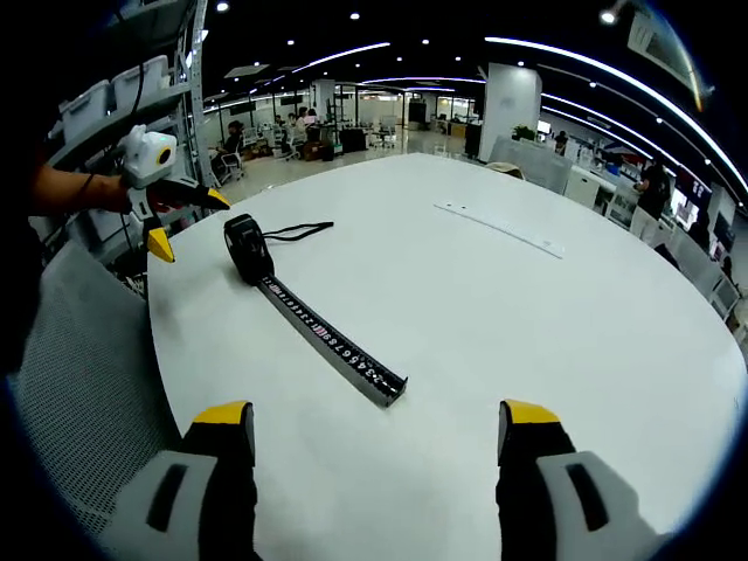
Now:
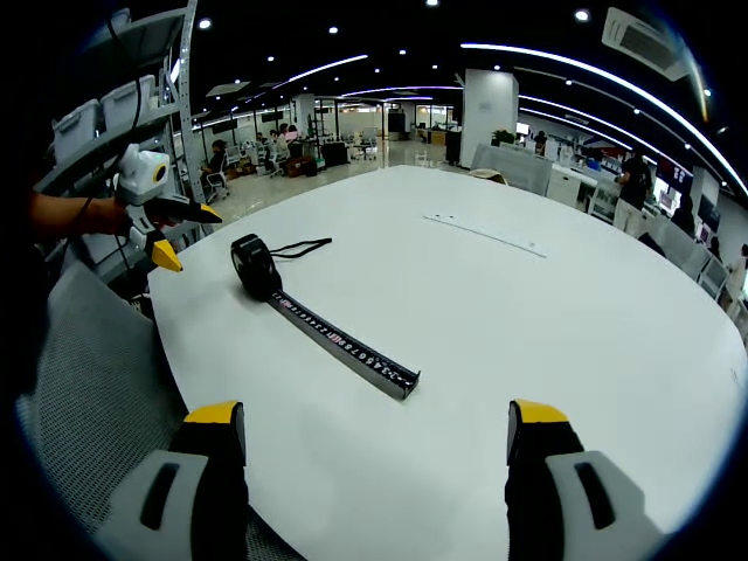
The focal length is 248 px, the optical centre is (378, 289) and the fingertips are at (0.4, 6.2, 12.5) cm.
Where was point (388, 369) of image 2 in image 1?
[373, 372]
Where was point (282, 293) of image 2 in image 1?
[272, 278]
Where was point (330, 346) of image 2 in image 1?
[314, 339]
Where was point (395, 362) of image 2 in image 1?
[381, 365]
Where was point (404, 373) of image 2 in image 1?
[390, 378]
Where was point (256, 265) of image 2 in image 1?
[246, 247]
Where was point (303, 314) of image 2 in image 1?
[290, 302]
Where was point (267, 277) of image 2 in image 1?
[258, 260]
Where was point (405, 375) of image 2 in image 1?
[390, 380]
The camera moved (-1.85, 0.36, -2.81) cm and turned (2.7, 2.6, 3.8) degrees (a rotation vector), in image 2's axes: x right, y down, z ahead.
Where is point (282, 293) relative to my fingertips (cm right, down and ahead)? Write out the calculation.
Same point in image 1: (272, 278)
Lens distortion: small
Corrected for the turn = (272, 278) rotated by (-2.7, -2.6, -3.8) degrees = (258, 297)
Shift in x = 258 - 282 = -24 px
Pixels from centre = 258 - 378 = -120 px
Depth = (focal length * move right - pixels from centre * move ahead) / shift = (248 * (-1.85) - (-120) * (-2.81)) / (-24) = (-458.8 - 337.2) / (-24) = -796 / (-24) = 33.2 cm
Right of the camera: about -13.5 cm
Down from the camera: about 0.7 cm
Offset = (right, down, depth) - fingertips = (-13.5, 0.7, 33.2) - (0.4, 6.2, 12.5) = (-13.9, -5.5, 20.7) cm
Is that point where the fingertips would close? no
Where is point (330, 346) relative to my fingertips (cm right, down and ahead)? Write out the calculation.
Same point in image 1: (314, 339)
Lens distortion: small
Corrected for the turn = (314, 339) rotated by (-2.7, -2.6, -3.8) degrees = (305, 357)
Shift in x = 305 - 330 = -25 px
Pixels from centre = 305 - 378 = -73 px
Depth = (focal length * move right - pixels from centre * move ahead) / shift = (248 * (-1.85) - (-73) * (-2.81)) / (-25) = (-458.8 - 205.13) / (-25) = -663.93 / (-25) = 26.6 cm
Right of the camera: about -5.3 cm
Down from the camera: about 6.4 cm
Offset = (right, down, depth) - fingertips = (-5.3, 6.4, 26.6) - (0.4, 6.2, 12.5) = (-5.7, 0.2, 14.1) cm
Is that point where the fingertips would close? no
